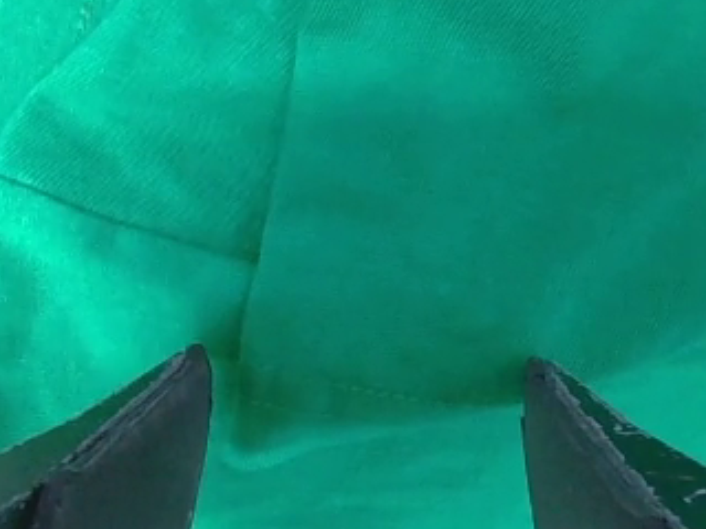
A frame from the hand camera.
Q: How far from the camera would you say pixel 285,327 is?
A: 15.8 centimetres
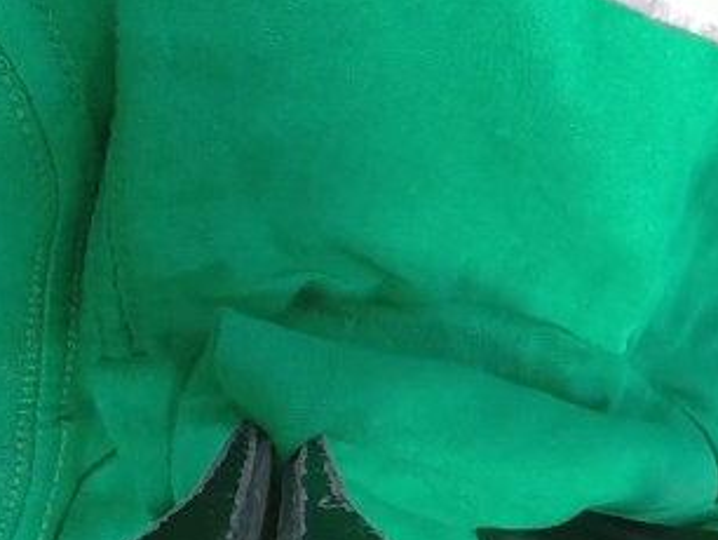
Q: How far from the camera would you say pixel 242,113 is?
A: 15.0 centimetres
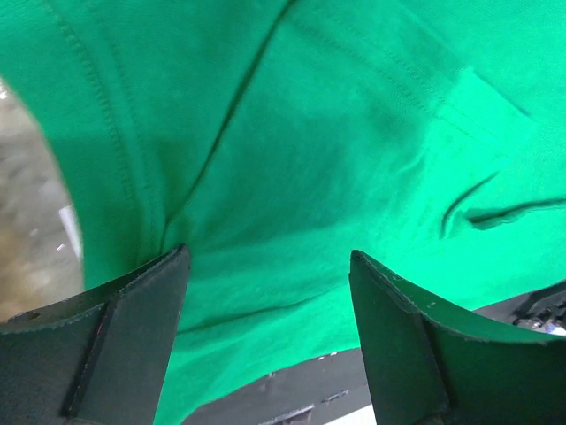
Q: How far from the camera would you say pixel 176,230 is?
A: 14.1 centimetres
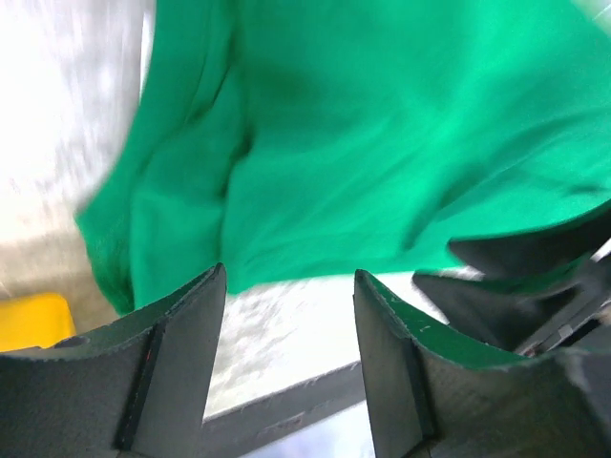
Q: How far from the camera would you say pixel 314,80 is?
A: 17.9 centimetres
